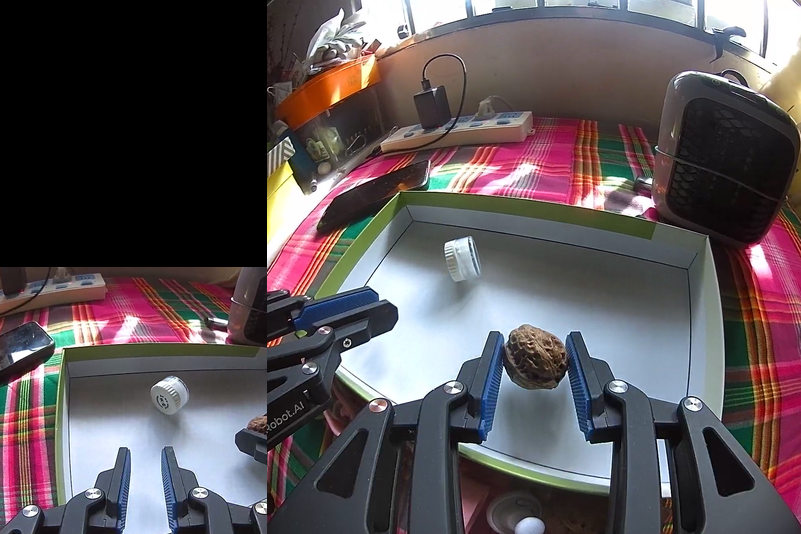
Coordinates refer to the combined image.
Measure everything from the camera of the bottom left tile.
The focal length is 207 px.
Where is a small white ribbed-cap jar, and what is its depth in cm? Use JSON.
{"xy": [170, 395], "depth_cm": 15.2}
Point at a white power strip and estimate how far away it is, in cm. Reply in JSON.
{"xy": [34, 298], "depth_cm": 25.7}
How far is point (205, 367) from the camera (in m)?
0.210
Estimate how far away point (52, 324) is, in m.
0.243
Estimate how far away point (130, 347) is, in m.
0.176
